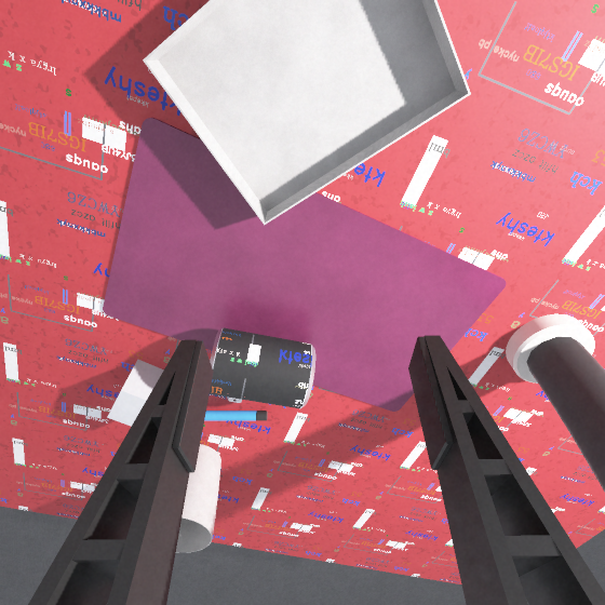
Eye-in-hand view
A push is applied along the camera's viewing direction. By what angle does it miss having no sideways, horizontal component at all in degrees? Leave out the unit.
33
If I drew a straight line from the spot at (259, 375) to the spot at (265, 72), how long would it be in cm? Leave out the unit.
28
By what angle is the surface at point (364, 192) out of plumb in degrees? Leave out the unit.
90
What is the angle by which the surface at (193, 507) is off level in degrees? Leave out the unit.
87
